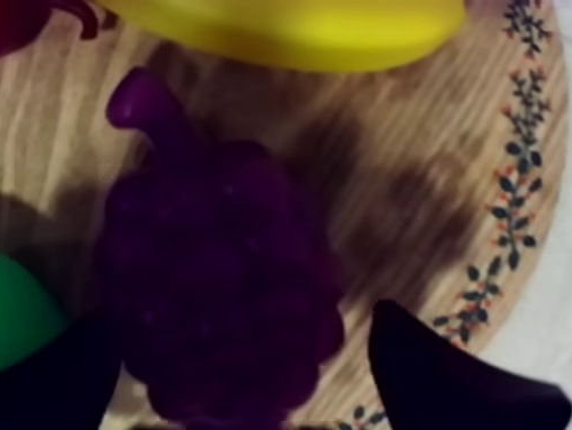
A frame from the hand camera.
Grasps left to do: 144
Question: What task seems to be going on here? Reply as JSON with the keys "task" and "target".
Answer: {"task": "picking up or placing a toy fruit", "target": "purple bunch of grapes"}

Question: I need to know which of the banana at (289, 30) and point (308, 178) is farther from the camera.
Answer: Point (308, 178).

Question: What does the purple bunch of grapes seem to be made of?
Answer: It seems to be made of plastic.

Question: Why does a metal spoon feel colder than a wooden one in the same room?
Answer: Metal conducts heat away from your hand faster than wood does.

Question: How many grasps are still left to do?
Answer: There are 144 grasps left to do.

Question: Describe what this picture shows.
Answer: A purple toy bunch of grapes lies on a round wooden board with a leafy border, between two dark gripper fingers, with yellow, red and green items partly in view around it.

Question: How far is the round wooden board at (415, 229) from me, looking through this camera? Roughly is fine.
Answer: Approx. 15 centimeters.

